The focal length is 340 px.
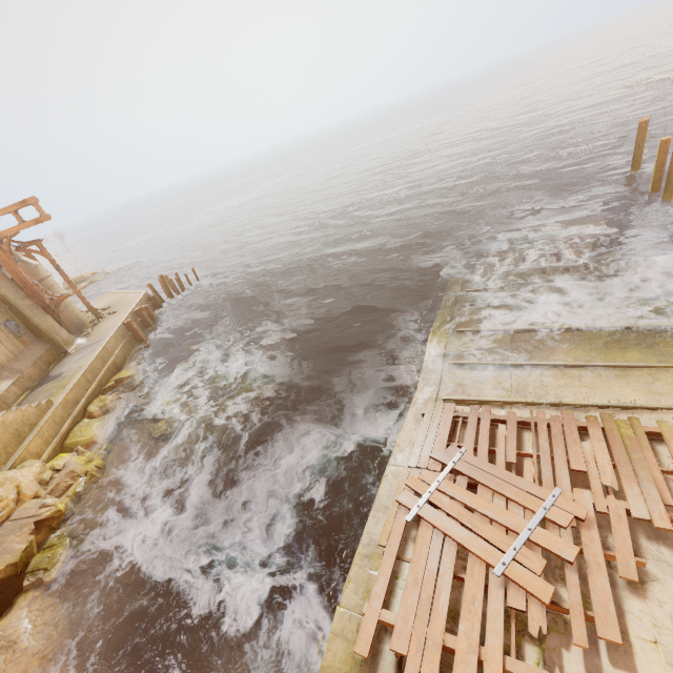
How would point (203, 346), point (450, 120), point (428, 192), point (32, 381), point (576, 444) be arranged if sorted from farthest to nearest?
point (450, 120) → point (428, 192) → point (203, 346) → point (32, 381) → point (576, 444)

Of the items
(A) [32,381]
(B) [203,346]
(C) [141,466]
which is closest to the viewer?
(C) [141,466]

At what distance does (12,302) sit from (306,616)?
59.0ft

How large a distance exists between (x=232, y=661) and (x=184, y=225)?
72.5 meters

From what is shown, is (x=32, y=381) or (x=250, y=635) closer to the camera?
(x=250, y=635)

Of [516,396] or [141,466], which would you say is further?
[141,466]

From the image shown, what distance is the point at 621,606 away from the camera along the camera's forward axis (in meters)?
4.25

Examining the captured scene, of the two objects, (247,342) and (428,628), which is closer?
(428,628)

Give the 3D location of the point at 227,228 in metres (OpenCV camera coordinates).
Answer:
(-15.37, -15.22, 47.53)

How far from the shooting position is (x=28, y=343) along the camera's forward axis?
15.6 meters

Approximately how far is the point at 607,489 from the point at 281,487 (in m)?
7.04

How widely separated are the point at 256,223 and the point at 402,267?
102 ft

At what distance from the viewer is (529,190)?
2227cm

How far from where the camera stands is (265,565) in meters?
7.48

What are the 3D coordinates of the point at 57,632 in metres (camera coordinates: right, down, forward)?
(-5.86, 6.21, 7.06)

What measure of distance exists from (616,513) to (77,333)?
22.9 meters

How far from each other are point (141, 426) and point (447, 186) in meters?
29.0

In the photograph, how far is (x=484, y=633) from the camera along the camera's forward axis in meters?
4.32

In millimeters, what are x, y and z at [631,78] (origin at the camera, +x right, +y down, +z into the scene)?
(39226, -34332, 44750)

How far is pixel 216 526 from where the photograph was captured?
8.61 meters

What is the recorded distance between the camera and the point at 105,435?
12.8m

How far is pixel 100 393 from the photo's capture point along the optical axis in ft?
48.3

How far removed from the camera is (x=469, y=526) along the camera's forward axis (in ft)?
17.5
